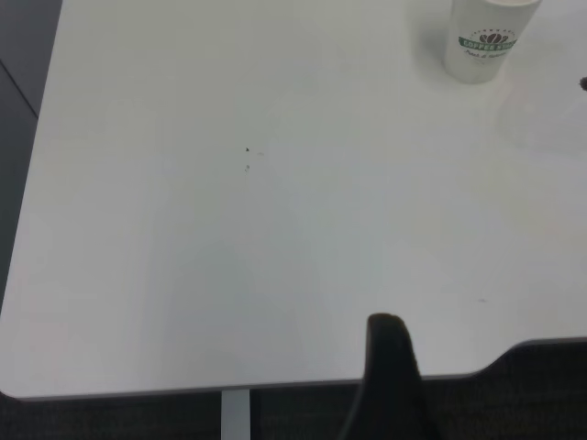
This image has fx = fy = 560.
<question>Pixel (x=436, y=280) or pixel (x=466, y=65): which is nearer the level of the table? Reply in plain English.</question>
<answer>The one that's lower is pixel (x=436, y=280).</answer>
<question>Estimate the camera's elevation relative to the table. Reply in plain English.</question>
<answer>The lens's height over the table is 47.2 centimeters.</answer>
